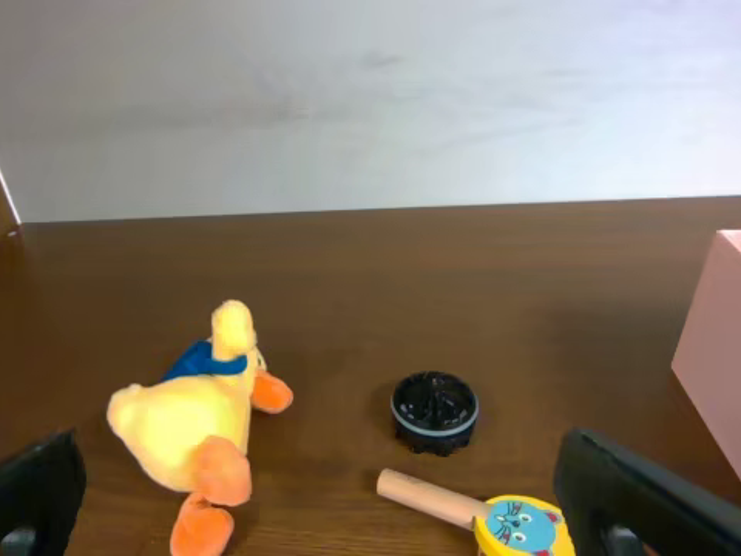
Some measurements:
### Can you tell me how I should move the hand, sideways, vertically and forward or back, to get to the wooden-handled yellow-and-blue rattle? Use cm.
About 7.9 cm to the right, 13.9 cm down and 9.8 cm forward.

### What's the range from the camera to the black round cap? Use cm.
Roughly 30.3 cm.

### How far past the fingertips, in the pointing direction, is the yellow plush duck? Use cm.
The yellow plush duck is 13.6 cm ahead.

### If you want to line up with the yellow plush duck, is it a left or a right move?
Left, judging by the image.

### Camera view: the black round cap left or right of the gripper?
The answer is right.

